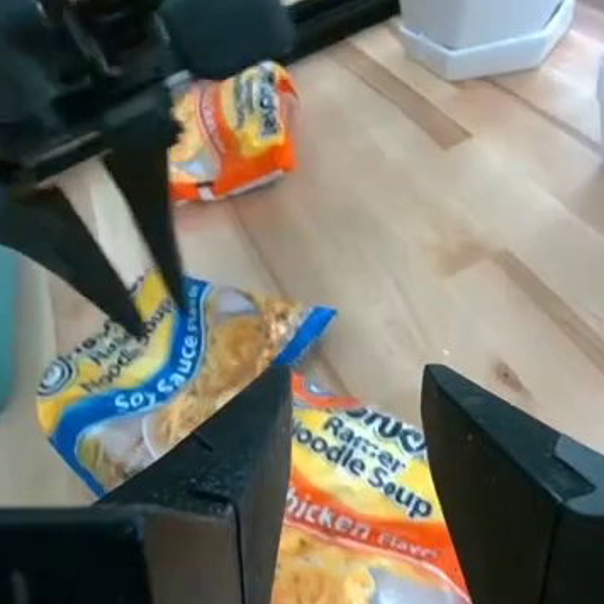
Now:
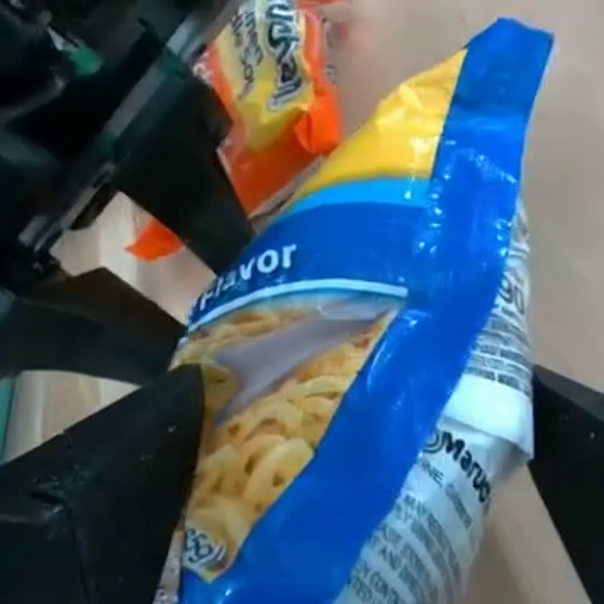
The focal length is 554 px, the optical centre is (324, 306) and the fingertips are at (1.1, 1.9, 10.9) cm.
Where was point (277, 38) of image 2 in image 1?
[266, 104]
